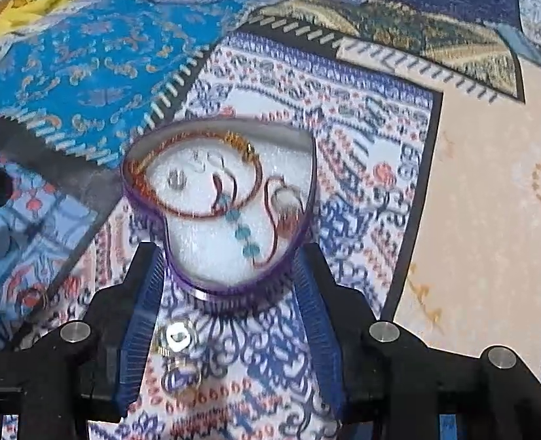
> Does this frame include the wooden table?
no
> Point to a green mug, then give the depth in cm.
no green mug in this image
